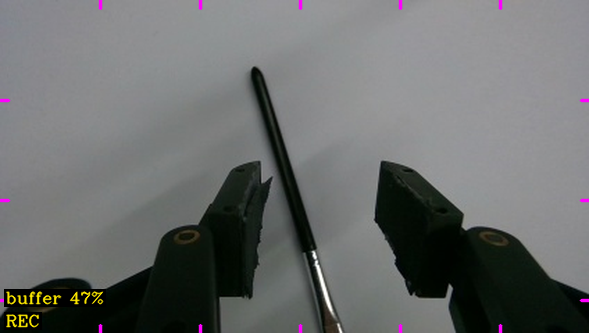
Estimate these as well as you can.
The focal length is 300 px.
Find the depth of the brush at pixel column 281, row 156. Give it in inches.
I'd say 6.2 in.
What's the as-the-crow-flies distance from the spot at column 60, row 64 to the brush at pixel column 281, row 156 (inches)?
About 5.2 in.
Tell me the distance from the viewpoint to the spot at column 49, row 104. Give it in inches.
Maybe 6.2 in.
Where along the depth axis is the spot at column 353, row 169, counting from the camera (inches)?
6.3 in.
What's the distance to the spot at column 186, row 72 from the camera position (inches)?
Roughly 6.7 in from the viewpoint.
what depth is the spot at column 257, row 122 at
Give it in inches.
It's roughly 6.5 in from the lens.
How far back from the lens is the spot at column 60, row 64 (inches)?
I'd say 6.5 in.
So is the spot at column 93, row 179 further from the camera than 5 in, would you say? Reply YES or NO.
YES
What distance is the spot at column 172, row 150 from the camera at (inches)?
About 6.2 in from the camera.
